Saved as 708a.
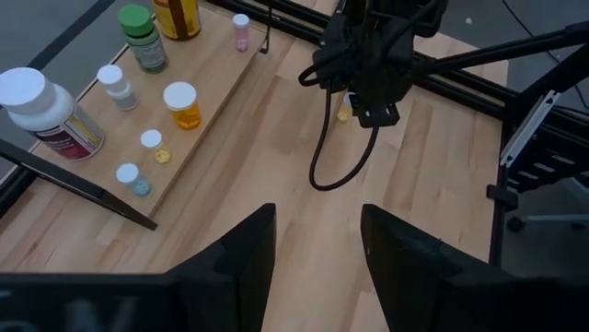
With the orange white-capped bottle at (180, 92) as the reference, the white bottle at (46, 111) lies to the left in the picture.
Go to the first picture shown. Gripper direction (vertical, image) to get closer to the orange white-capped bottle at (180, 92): up.
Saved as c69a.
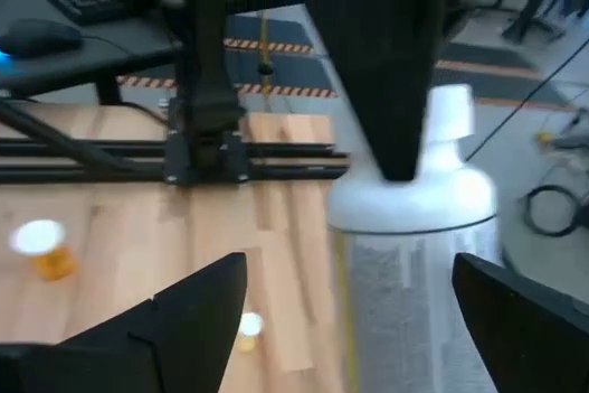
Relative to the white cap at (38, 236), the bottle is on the right in the image.
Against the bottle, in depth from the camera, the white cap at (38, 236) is farther.
